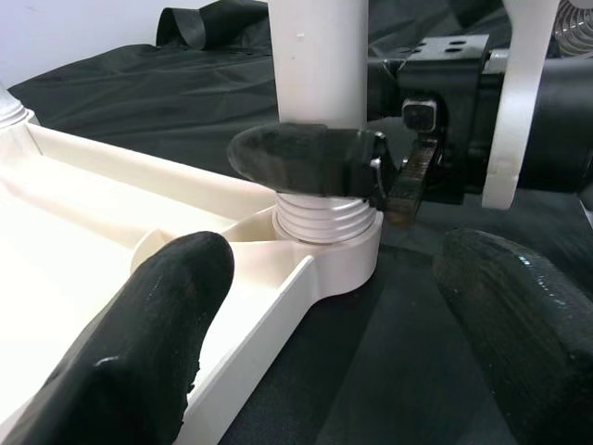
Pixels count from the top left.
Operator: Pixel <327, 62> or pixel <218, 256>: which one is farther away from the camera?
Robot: Between pixel <327, 62> and pixel <218, 256>, the greater distance from the camera belongs to pixel <327, 62>.
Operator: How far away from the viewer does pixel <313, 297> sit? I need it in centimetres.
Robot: Along the camera's viewing axis, pixel <313, 297> is 20.6 centimetres out.
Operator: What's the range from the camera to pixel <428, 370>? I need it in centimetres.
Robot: The z-distance from the camera to pixel <428, 370> is 17.8 centimetres.
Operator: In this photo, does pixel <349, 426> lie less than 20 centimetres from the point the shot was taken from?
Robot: yep
